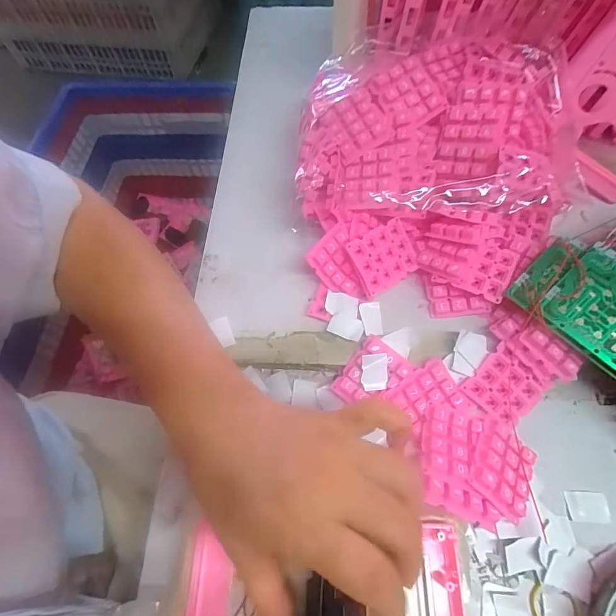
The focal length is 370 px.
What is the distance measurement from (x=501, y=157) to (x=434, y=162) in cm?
5.3

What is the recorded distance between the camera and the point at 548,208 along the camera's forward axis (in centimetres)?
31.9

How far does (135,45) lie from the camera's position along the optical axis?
149.7 cm

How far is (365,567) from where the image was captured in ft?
0.513

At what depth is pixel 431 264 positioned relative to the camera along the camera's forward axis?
326mm

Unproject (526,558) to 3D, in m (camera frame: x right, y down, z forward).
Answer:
(0.151, 0.174, 0.256)

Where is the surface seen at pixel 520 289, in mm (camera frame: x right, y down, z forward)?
(174, -15, 304)

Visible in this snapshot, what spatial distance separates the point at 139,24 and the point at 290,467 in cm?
180.8

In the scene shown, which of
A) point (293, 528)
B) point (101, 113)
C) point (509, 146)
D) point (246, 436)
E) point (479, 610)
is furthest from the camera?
point (101, 113)

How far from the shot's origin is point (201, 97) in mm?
910

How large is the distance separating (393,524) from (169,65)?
1.853 m

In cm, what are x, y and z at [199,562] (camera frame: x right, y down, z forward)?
(-7.0, 16.4, 23.9)

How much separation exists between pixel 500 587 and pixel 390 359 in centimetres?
17.0

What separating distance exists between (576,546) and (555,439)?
0.237 ft

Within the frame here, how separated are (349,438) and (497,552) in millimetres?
162

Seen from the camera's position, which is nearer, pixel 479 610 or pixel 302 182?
pixel 479 610

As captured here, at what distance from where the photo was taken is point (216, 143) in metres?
1.045

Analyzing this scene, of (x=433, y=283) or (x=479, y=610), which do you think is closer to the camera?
(x=479, y=610)

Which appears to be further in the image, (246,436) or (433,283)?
(433,283)

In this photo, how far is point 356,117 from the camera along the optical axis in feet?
1.091

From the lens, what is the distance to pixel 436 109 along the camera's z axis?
33.6 cm

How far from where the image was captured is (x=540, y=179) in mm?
311

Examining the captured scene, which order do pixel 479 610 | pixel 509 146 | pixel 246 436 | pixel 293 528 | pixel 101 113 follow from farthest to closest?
pixel 101 113
pixel 509 146
pixel 479 610
pixel 246 436
pixel 293 528
